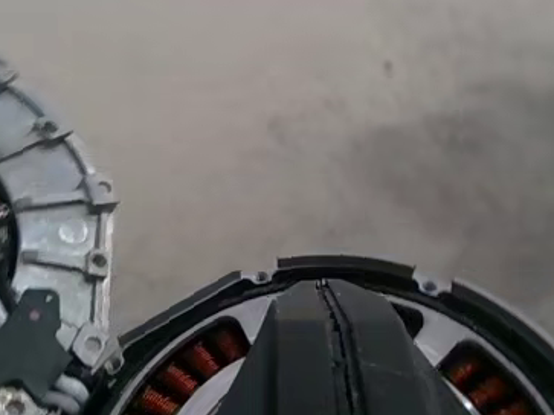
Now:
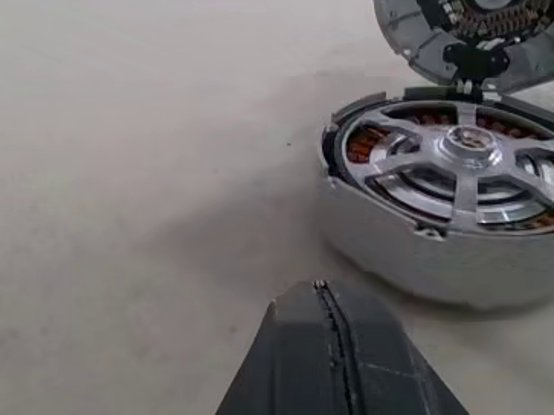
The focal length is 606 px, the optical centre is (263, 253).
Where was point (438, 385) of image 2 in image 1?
on the gripper
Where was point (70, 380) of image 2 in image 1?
out of view
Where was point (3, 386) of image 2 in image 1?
out of view
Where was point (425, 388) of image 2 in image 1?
on the gripper
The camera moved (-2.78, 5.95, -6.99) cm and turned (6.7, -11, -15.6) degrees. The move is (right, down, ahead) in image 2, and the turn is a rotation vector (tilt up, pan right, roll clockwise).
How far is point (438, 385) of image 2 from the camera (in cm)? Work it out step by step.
Same point in image 1: it moves with the camera, so can't triangulate
Depth: about 7.0 cm
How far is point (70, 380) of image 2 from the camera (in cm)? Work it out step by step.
Same point in image 1: out of view, so can't triangulate
Depth: about 13.9 cm
